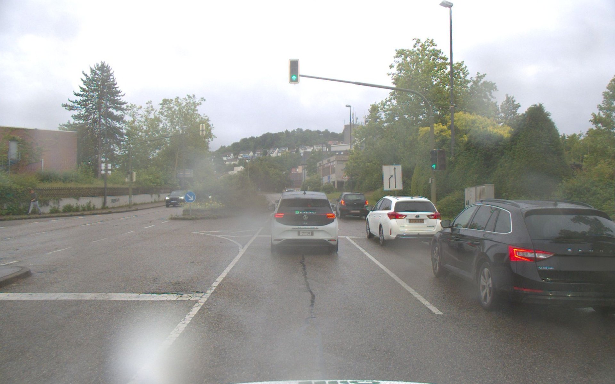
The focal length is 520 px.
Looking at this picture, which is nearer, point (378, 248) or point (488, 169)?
point (378, 248)

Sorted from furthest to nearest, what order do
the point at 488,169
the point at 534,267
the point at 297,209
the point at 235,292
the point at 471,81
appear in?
the point at 471,81
the point at 488,169
the point at 297,209
the point at 235,292
the point at 534,267

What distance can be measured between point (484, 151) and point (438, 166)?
2.06 meters

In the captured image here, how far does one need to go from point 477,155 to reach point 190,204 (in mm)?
15388

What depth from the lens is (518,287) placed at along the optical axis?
6.37 m

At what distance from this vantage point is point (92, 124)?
7189cm

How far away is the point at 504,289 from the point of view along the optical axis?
6547 millimetres

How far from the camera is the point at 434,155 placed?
26968 millimetres

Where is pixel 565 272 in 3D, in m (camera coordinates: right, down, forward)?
(2.89, 0.91, 5.91)

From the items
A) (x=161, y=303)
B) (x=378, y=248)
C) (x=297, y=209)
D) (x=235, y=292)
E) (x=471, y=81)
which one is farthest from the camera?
(x=471, y=81)

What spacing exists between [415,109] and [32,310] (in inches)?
1667

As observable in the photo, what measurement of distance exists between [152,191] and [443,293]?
174 ft

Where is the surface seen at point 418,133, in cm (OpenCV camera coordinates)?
(849, -427, 4159)

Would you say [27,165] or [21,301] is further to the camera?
[27,165]

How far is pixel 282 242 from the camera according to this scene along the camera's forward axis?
12728 millimetres

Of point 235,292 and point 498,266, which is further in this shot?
point 235,292

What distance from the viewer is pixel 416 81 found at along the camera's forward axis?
48.5 meters

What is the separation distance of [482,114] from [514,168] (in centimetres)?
3127

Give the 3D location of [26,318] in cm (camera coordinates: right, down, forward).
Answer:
(-355, 153, 642)

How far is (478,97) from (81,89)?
5387 centimetres

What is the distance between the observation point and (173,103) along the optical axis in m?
75.6

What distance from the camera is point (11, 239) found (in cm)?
1778

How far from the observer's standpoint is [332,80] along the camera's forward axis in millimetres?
22335
